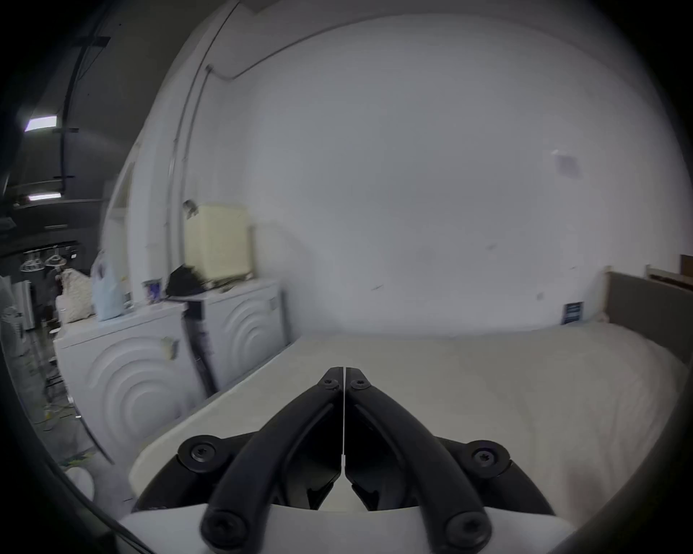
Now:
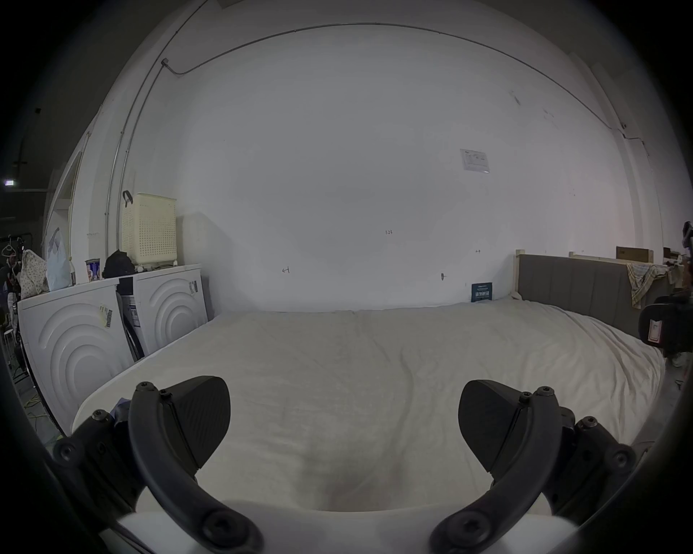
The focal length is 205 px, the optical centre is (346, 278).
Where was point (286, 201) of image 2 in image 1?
[374, 211]
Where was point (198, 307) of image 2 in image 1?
[275, 326]
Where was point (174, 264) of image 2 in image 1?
[248, 278]
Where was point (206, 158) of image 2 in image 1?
[275, 164]
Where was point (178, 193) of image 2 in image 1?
[245, 201]
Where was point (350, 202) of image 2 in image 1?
[447, 213]
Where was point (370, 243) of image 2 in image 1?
[470, 260]
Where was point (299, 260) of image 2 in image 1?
[392, 278]
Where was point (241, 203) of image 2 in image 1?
[322, 213]
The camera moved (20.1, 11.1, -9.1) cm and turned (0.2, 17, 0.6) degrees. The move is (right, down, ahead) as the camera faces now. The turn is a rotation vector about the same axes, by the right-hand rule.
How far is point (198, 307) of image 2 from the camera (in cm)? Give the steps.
Same point in image 1: (275, 326)
Lens distortion: too large to triangulate
Estimated depth ≈ 109.6 cm
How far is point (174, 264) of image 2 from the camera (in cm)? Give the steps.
Same point in image 1: (248, 278)
Lens distortion: too large to triangulate
Estimated depth ≈ 111.8 cm
